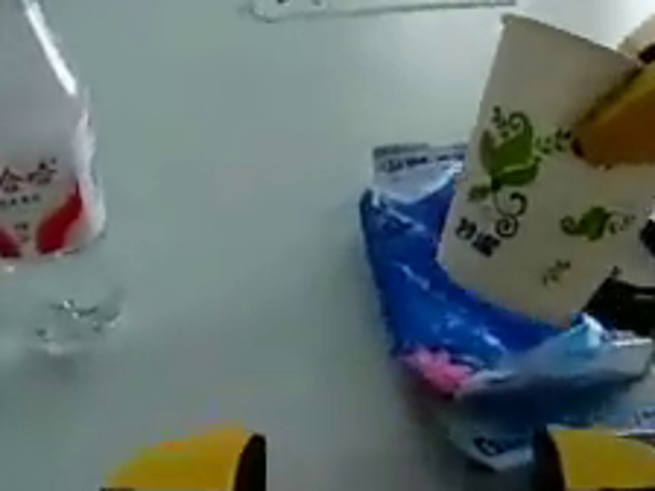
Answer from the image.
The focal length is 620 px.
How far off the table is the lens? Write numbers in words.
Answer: two hundred fifteen millimetres
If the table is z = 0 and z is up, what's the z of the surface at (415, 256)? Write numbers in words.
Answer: twenty-four millimetres
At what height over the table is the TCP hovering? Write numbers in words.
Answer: one hundred three millimetres
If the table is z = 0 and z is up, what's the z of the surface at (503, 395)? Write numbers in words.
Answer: twenty-two millimetres
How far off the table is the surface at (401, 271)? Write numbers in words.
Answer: twenty-two millimetres
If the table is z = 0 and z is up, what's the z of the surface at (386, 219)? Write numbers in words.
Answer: twenty-seven millimetres
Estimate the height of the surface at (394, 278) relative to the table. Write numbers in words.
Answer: twenty-one millimetres
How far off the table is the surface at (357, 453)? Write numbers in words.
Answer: zero millimetres
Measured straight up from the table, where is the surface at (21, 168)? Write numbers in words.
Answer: one hundred one millimetres
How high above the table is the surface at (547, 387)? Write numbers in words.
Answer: twenty-three millimetres
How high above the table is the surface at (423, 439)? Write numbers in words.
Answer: zero millimetres
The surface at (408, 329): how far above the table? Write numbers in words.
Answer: eighteen millimetres
